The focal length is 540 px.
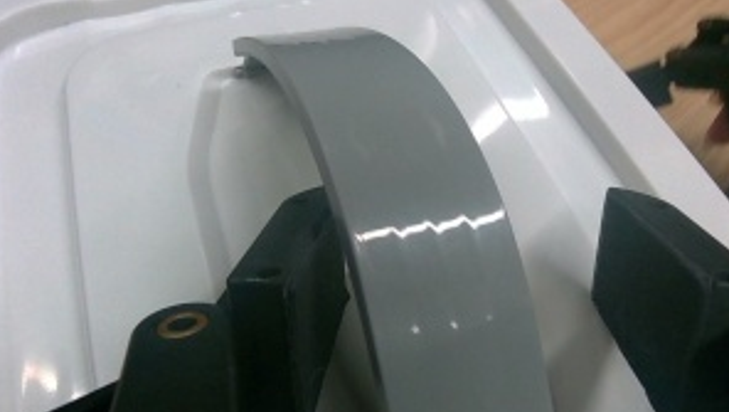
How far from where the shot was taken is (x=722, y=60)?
21.8 cm

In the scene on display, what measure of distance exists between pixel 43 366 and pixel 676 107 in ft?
1.139

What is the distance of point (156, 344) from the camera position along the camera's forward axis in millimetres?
68

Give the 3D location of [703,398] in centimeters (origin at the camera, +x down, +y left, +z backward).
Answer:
(2.9, -5.1, -7.5)

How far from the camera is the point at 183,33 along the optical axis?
20.5 centimetres

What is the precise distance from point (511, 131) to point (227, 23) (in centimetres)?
11.3

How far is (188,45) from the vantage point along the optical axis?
0.661 feet

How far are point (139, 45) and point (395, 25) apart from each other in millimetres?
93

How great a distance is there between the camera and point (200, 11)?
0.211 m

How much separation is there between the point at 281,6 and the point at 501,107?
0.309 ft

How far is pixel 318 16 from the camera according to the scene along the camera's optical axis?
0.210 meters

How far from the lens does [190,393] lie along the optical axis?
5.9 cm

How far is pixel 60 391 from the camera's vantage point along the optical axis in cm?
12.0

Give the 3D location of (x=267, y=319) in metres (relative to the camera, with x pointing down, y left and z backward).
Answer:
(0.015, 0.013, -0.074)
